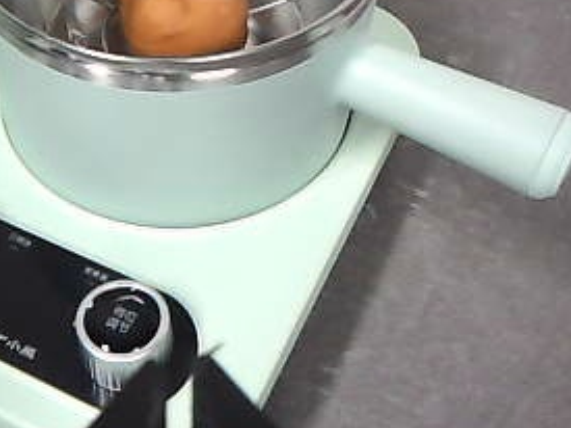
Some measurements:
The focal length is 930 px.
Prompt: how far away is the surface at (x=65, y=154) from the camera in this shot
A rough figure will do. Answer in a sentence.
Response: The camera sees the surface at (x=65, y=154) at a depth of 344 mm.

Prompt: Tell me the distance from the viewpoint to the surface at (x=297, y=198). A rough figure will do. Answer in a sentence.
Response: The surface at (x=297, y=198) appears at a camera distance of 378 mm.

Prompt: Do you think the surface at (x=468, y=30) or the surface at (x=187, y=283) is closer to the camera? Answer in a sentence.
Response: Between the surface at (x=468, y=30) and the surface at (x=187, y=283), the lens is nearest to the surface at (x=187, y=283).

Prompt: How much distance separates the camera from the small steamer @ (x=179, y=117)? A rough figure will do. Answer in a sentence.
Response: The range from the camera to the small steamer @ (x=179, y=117) is 313 mm.

Prompt: If I drew a straight line from the small steamer @ (x=179, y=117) to the surface at (x=46, y=350), how long would it be? A rough figure will do. Answer in a sentence.
Response: The 3D distance between the small steamer @ (x=179, y=117) and the surface at (x=46, y=350) comes to 95 mm.

Prompt: Tell me how far into the scene the surface at (x=46, y=350) sits, measured from the camera. A rough figure will do. Answer in a sentence.
Response: From the look of it, the surface at (x=46, y=350) is 325 mm from the camera.

